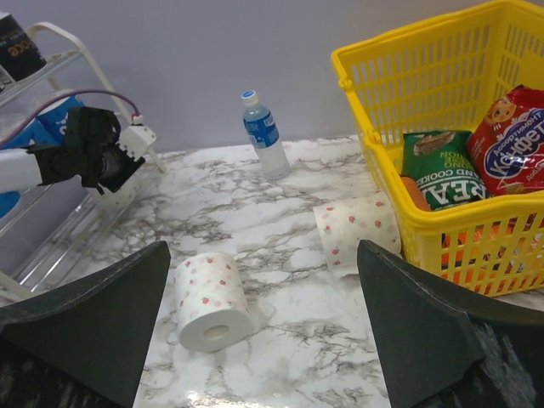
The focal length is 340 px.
### A tight bounding box around the green packet seen at 437,163 must grow to also include the black paper towel roll seen at 21,59. Which side edge has to be pushed outward, the left or right one?
1) left
2) right
1

### Is this statement true or false: the black paper towel roll seen at 21,59 is not to the right of the white red-dotted paper towel roll seen at 214,322?
1) true
2) false
1

### If the picture were reflected across its vertical centre line, is the white red-dotted paper towel roll seen at 214,322 then to the left or right of the green packet seen at 437,163?
1) left
2) right
2

